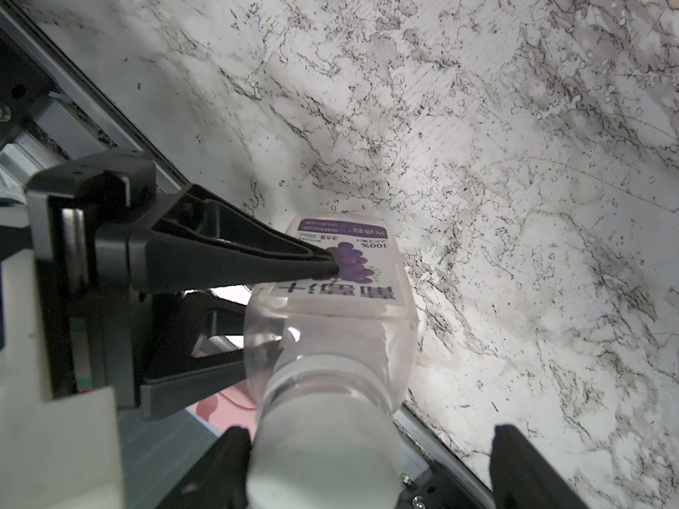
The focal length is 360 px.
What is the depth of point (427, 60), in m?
0.264
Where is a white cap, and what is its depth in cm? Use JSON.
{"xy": [324, 479], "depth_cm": 8.7}
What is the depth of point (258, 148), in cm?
26.7
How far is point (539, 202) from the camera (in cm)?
29.2
